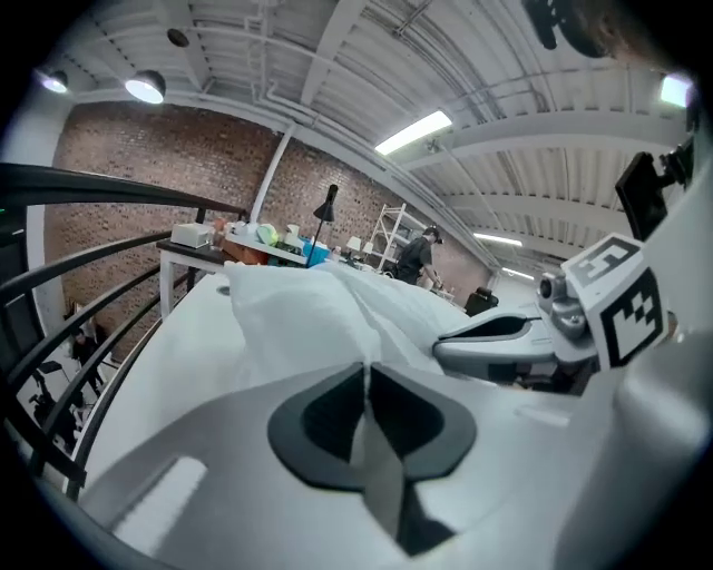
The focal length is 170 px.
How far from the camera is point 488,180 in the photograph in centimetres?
232.4

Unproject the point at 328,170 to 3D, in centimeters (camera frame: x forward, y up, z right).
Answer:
(260.2, 192.5, -57.7)

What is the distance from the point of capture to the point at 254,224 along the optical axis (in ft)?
2.280

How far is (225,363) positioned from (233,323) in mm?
115

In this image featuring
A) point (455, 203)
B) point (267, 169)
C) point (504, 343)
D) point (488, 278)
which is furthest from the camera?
point (488, 278)

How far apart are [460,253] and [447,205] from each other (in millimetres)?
1921

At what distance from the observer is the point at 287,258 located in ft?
2.434

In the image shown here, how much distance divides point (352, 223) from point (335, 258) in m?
2.080

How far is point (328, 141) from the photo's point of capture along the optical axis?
2.391 metres

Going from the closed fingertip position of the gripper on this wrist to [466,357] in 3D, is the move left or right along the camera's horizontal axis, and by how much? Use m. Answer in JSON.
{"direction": "right", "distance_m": 0.075}

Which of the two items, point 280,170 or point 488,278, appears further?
point 488,278

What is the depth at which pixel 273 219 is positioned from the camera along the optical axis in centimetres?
247.9

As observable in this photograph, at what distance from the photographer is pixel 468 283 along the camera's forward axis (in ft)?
18.176

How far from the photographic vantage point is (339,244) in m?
3.115

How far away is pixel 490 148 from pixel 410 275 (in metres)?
1.827

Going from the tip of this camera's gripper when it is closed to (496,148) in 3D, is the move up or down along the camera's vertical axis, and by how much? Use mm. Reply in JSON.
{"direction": "up", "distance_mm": 1545}

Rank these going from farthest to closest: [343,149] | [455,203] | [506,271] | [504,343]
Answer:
[506,271]
[455,203]
[343,149]
[504,343]

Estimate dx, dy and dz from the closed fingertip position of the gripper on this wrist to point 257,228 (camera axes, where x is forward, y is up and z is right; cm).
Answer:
(58.5, 29.8, -48.8)

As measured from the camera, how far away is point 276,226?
8.320ft

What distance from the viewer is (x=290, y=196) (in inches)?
97.71

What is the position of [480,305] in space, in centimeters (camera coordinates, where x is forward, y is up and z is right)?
(298.7, -49.2, 241.3)

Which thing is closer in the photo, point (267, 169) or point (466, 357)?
point (466, 357)

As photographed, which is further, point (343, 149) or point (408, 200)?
point (408, 200)

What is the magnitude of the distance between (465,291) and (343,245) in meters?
4.883

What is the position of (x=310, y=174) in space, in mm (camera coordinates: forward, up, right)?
(2501, 1808, -859)

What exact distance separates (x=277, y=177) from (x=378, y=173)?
6.066ft

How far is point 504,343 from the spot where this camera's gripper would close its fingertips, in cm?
10.2
